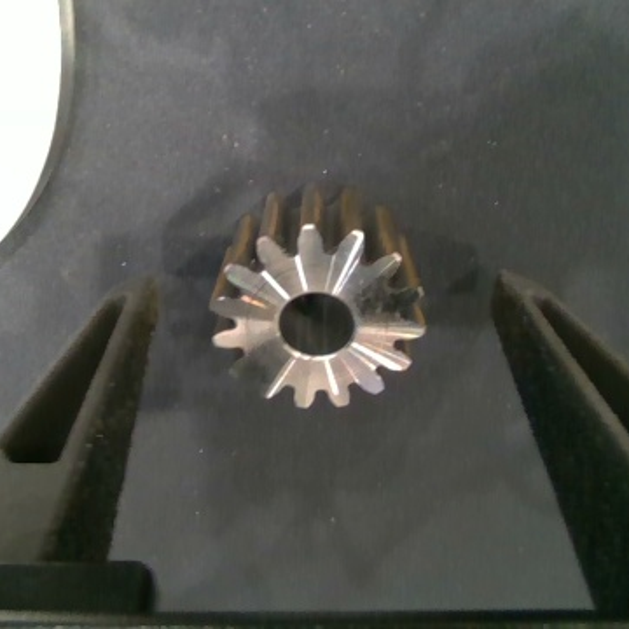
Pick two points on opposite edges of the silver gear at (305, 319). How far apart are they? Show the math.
Actual size ≈ 3.4 cm
Edges: (224, 347), (392, 291)
Size in pixels = √((392 - 224)² + (347 - 291)²) = 177 px
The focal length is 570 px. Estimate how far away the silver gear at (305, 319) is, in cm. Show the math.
Distance from the camera = focal length · actual size / size in pixels = 570 · 3.4 / 177 = 10.9 cm
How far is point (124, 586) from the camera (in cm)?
6.1
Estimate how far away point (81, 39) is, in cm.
10.9
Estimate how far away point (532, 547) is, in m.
0.177
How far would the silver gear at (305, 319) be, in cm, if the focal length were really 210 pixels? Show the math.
Distance from the camera = focal length · actual size / size in pixels = 210 · 3.4 / 177 = 4.0 cm
